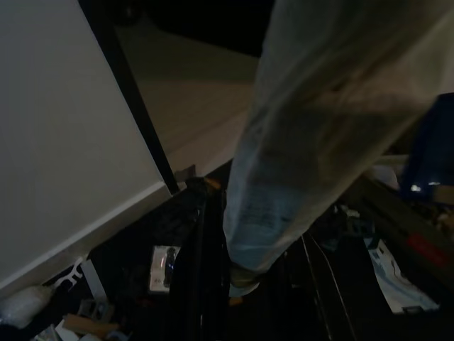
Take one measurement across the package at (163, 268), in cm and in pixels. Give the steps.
Real span ~ 10.6 cm
Edges: (159, 292), (167, 245)
Span in the image = sqrt((167 - 159)**2 + (292 - 245)**2) = 48 px
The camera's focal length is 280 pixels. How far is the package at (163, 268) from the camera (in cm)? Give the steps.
Distance = focal length * real span / span in the image = 280 * 10.6 / 48 = 61.8 cm
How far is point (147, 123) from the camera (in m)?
0.563
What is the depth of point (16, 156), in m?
0.462
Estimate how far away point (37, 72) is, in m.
0.401
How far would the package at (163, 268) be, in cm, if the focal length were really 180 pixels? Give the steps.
Distance = focal length * real span / span in the image = 180 * 10.6 / 48 = 39.8 cm
